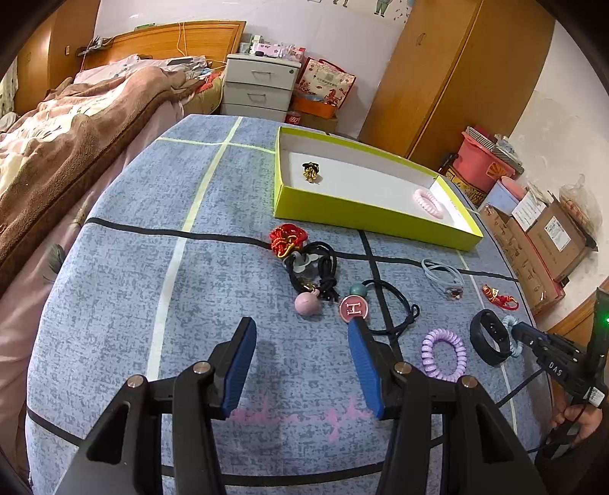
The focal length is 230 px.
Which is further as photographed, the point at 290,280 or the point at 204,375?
the point at 290,280

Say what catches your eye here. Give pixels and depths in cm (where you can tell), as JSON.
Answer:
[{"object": "bed", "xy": [76, 133]}, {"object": "red tassel", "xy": [286, 236], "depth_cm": 17.2}, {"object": "pink ball tie", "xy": [306, 303]}]

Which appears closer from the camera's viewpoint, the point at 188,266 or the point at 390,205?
the point at 188,266

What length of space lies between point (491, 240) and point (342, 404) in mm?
401

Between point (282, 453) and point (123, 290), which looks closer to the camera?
point (282, 453)

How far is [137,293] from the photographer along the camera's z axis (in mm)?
122

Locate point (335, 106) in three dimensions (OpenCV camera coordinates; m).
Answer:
(0.231, -1.047, 1.318)

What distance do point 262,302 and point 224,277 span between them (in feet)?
0.10

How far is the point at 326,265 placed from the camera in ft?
0.55

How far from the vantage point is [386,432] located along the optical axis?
0.348ft

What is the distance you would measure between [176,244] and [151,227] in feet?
0.10

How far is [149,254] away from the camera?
0.464 ft

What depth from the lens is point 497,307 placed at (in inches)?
8.50

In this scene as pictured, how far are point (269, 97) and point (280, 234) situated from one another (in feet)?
4.09

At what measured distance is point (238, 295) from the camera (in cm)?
14.6

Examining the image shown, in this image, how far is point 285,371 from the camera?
0.407ft

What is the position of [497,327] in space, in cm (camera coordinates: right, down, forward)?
(21.0, 7.0, 17.7)

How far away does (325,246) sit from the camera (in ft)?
0.59
